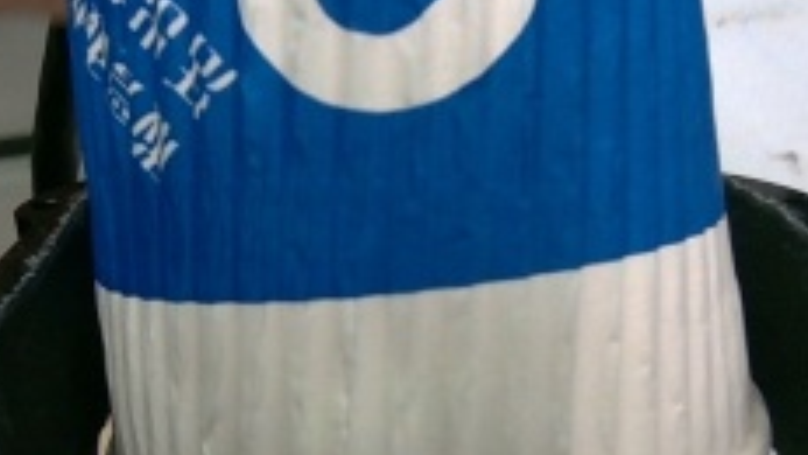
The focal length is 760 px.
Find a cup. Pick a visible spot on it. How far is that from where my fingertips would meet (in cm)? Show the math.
Where the fingertips would meet: at (412, 305), depth ≈ 11.2 cm
Cup: at (400, 194), depth ≈ 6.6 cm
Forward = object depth - fingertip depth = 6.6 - 11.2 = -4.6 cm
Right of the fingertips ≈ -0.5 cm
Down from the fingertips ≈ -1.2 cm
Total distance = sqrt(forward^2 + right^2 + down^2) = sqrt((-4.6)^2 + (-0.5)^2 + (-1.2)^2) = 4.8 cm
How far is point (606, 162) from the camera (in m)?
0.07
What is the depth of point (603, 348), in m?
0.07
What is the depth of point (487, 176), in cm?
6.6
